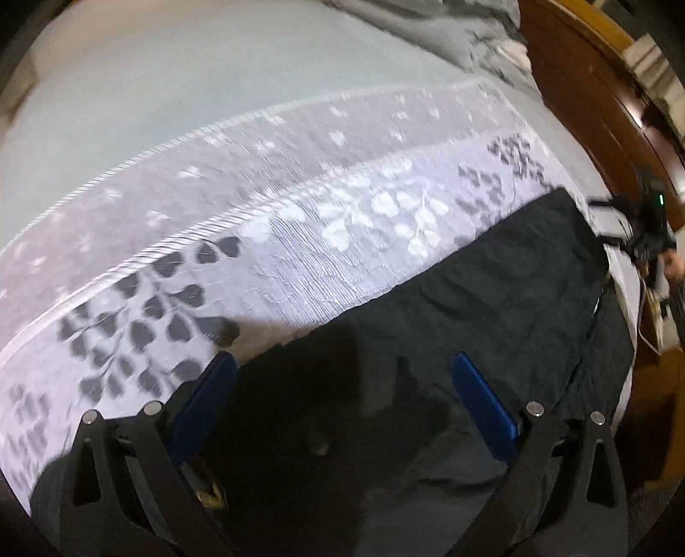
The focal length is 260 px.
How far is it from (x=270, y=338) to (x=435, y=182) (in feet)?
0.870

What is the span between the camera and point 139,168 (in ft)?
0.709

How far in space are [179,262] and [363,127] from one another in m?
0.288

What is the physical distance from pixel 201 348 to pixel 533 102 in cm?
133.4

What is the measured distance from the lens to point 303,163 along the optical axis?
0.268 m

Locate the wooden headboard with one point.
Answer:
(600, 99)

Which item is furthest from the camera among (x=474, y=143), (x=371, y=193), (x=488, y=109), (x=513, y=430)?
(x=488, y=109)

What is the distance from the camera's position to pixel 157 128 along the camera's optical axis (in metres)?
0.244

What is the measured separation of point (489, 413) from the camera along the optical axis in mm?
79

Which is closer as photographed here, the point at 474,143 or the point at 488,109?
the point at 474,143

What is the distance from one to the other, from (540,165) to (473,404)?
60.3 centimetres

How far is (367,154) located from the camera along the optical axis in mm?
297

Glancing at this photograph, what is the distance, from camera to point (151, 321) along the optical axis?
6.54 inches

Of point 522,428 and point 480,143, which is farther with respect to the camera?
point 480,143

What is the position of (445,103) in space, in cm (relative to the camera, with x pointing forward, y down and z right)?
(41.9, -37.2, 20.8)

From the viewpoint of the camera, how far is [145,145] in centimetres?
23.0

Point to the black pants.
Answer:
[505, 300]

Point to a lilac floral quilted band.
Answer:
(342, 223)

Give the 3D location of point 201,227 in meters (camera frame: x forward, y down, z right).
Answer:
(0.208, -0.052, -0.126)

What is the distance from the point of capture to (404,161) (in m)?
0.307
